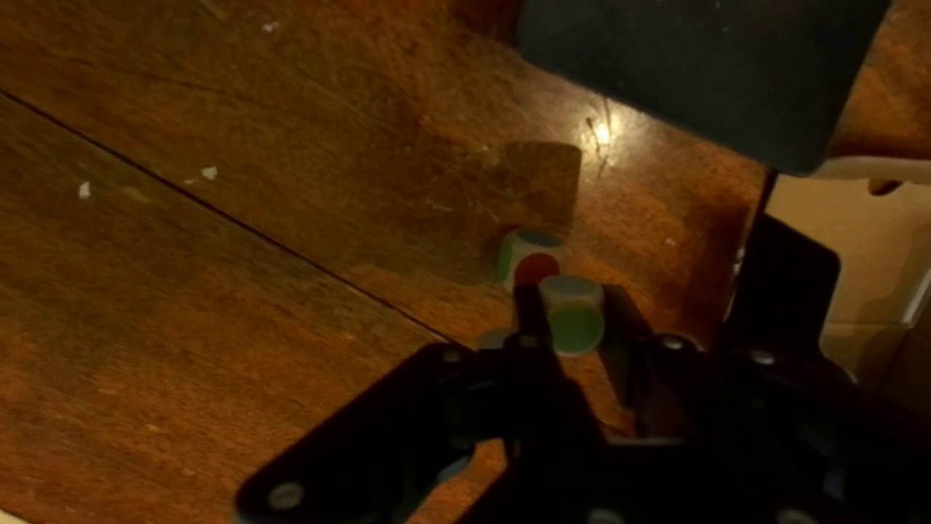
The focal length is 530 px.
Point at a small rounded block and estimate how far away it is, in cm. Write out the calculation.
Position in the image: (532, 248)
Opposite edges: (499, 260), (561, 260)
Span in the image = 561 - 499 = 62 px
Real span ≈ 2.2 cm
Depth = focal length · real span / span in the image = 530 · 2.2 / 62 = 18.8 cm
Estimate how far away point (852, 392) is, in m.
0.11
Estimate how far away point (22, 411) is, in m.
0.20
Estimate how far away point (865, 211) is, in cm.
20.0
